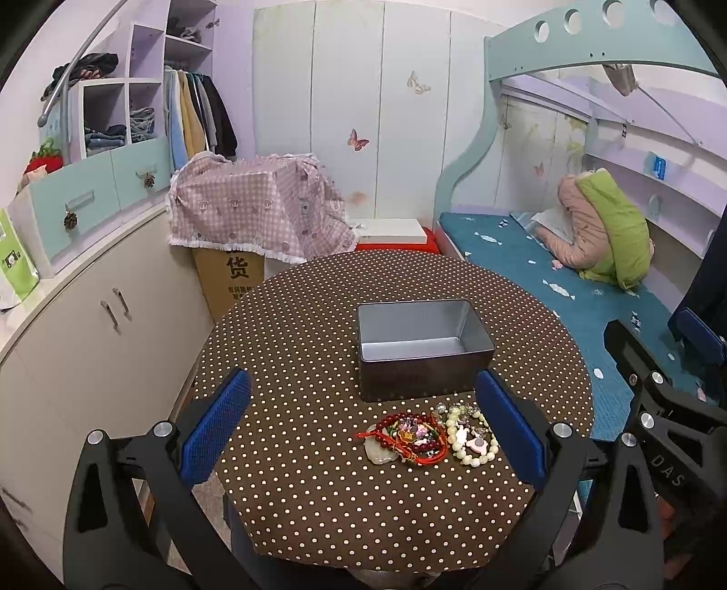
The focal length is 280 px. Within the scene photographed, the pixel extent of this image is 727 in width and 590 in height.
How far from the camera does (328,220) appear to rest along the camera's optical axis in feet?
4.637

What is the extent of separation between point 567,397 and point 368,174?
1.574 meters

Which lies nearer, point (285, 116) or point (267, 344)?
point (267, 344)

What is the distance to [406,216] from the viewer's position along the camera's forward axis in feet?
5.664

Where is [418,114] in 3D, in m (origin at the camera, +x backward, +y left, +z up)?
(-1.362, -0.318, 1.036)

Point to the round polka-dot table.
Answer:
(319,508)

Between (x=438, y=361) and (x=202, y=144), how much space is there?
1364 mm

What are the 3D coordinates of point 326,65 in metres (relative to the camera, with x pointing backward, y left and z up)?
(-1.180, 0.209, 1.290)

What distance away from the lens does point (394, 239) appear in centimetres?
149.4

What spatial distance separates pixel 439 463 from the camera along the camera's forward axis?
22.6 centimetres

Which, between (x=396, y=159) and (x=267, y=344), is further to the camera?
(x=396, y=159)

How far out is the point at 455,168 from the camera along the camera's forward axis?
4.995ft

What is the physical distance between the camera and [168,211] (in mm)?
880

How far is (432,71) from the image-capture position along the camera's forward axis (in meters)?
1.197

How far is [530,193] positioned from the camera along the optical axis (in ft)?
5.182

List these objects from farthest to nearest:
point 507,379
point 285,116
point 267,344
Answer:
point 285,116 > point 267,344 > point 507,379

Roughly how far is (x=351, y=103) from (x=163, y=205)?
44.65 inches

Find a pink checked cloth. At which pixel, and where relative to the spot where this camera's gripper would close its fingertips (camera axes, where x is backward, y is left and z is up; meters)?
(259, 208), offset (-0.815, 0.385, 0.345)

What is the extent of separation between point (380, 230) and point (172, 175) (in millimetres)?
1129
